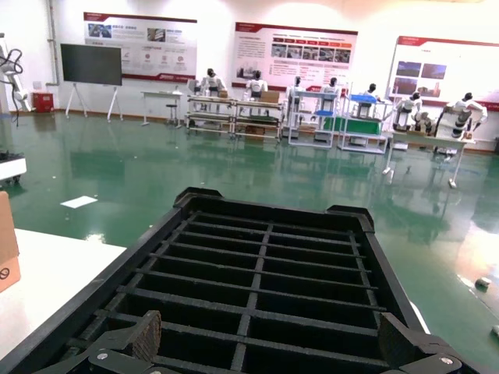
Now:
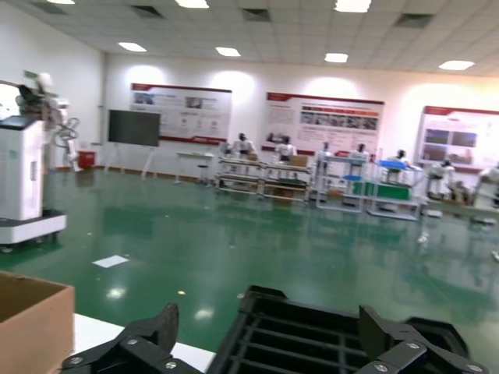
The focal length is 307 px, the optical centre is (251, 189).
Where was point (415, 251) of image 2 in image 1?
[381, 182]
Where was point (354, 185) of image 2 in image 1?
[325, 120]
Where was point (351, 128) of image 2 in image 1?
[323, 62]
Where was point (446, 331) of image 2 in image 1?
[361, 215]
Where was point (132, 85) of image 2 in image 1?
[85, 14]
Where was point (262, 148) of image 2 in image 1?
[232, 85]
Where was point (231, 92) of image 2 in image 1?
[196, 22]
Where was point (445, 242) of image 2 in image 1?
[409, 173]
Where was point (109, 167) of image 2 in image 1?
[70, 110]
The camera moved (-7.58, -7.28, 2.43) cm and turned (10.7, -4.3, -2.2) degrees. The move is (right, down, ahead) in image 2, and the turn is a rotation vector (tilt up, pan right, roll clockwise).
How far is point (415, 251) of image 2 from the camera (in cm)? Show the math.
In image 1: (381, 182)
Lens distortion: small
With the camera's turn undone = (381, 182) rotated by (-10.7, 4.3, 2.2) degrees = (410, 246)
Shift in x = 410 - 415 = -5 px, too small to triangulate
Depth: about 391.8 cm
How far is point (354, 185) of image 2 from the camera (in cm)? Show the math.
In image 1: (325, 120)
Lens distortion: small
With the camera's turn undone = (325, 120) rotated by (-10.7, 4.3, 2.2) degrees = (349, 181)
Shift in x = 349 - 354 = -5 px, too small to triangulate
Depth: about 586.2 cm
